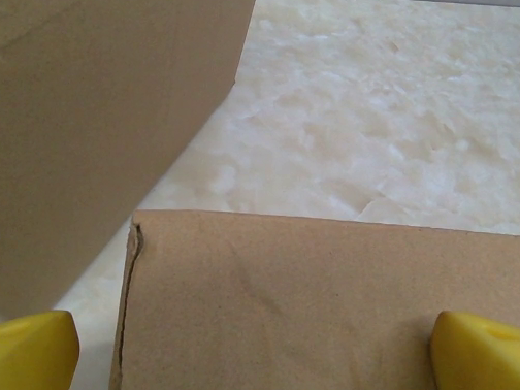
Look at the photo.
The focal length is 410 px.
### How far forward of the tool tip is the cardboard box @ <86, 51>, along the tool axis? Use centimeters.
6.0

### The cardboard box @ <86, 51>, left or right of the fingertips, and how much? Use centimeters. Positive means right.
-5.1

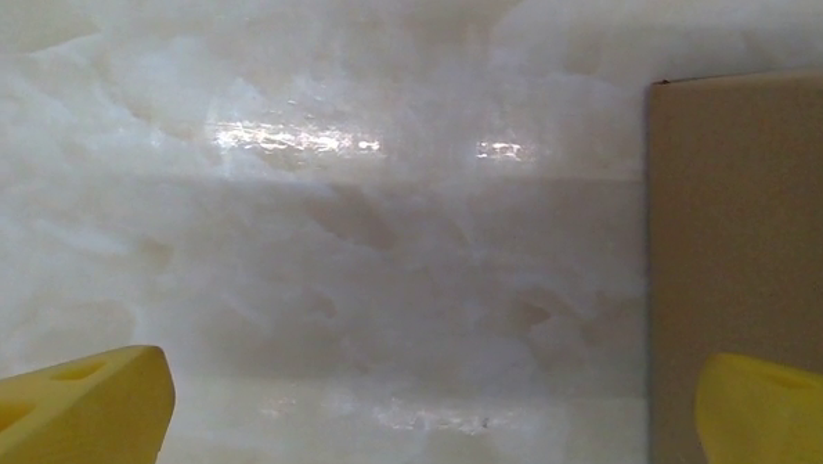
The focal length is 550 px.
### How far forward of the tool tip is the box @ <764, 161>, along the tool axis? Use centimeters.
3.4

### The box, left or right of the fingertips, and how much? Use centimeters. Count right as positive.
6.9

